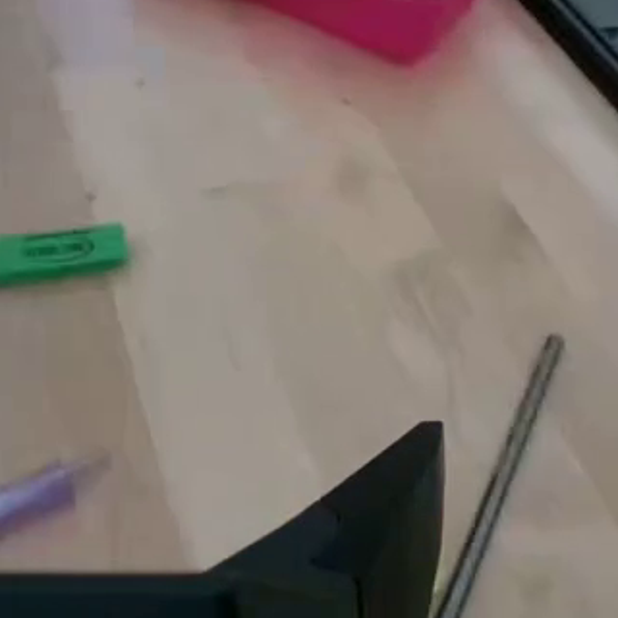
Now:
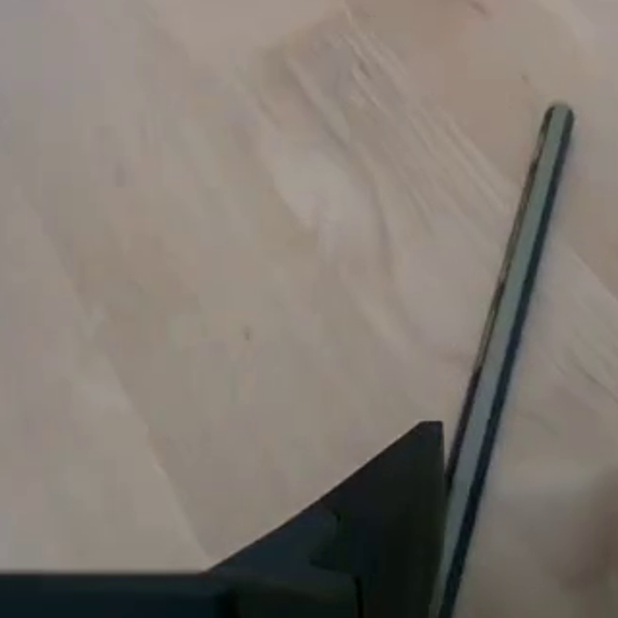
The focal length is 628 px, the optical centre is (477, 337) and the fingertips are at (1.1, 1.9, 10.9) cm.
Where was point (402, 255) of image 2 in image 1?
[461, 405]
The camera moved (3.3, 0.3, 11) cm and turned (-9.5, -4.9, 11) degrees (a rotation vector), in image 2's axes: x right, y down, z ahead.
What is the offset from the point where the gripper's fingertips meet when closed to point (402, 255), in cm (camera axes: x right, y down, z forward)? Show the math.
Match in image 1: (461, 405)
Lens distortion: small
Corrected for the turn = (461, 405) rotated by (9.5, 4.9, -11) degrees = (518, 298)
Shift in x = 518 - 402 = 116 px
Pixels from centre = 518 - 477 = 41 px
Depth = (focal length * move right - pixels from centre * move ahead) / shift = (628 * 3.3 - 41 * 11) / 116 = (2072.4 - 451) / 116 = 1621.4 / 116 = 14.0 cm
Right of the camera = (x - centre x) * depth / focal length = (402 - 477) * 14.0 / 628 = -1.7 cm
Down from the camera = (y - centre y) * depth / focal length = (255 - 337) * 14.0 / 628 = -1.8 cm
From the fingertips = (right, down, depth) - fingertips = (-1.7, -1.8, 14.0) - (1.1, 1.9, 10.9) = (-2.8, -3.7, 3.1) cm
Would closing now pinch that exact spot? no
